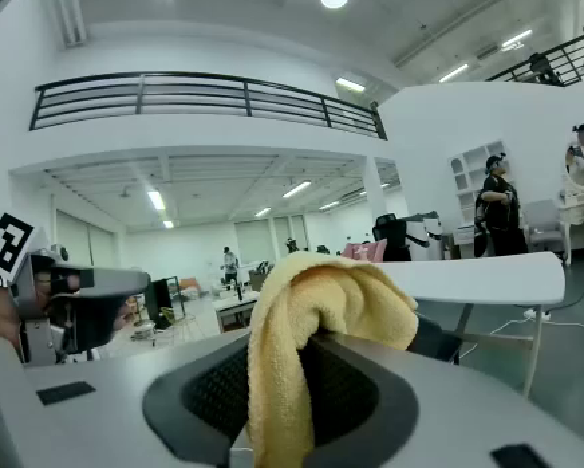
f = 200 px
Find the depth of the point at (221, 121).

2.31 m

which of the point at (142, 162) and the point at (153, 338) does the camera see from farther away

The point at (153, 338)

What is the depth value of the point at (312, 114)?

3.37 m

